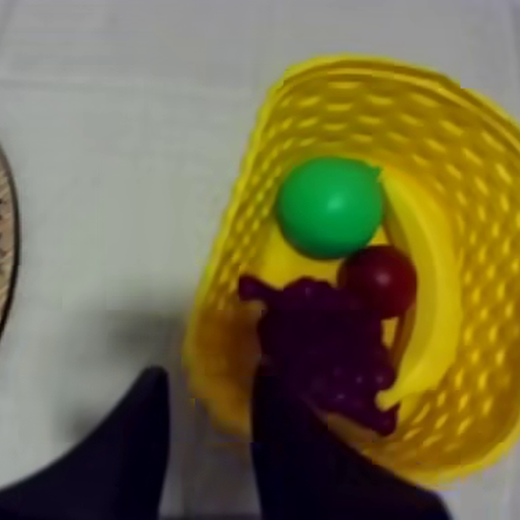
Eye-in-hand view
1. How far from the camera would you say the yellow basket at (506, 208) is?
approx. 30 cm
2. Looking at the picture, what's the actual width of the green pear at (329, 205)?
approx. 6 cm
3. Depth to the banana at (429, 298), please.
approx. 31 cm
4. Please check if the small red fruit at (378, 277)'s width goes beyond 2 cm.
yes
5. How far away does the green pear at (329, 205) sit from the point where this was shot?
approx. 30 cm
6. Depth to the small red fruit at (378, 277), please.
approx. 30 cm
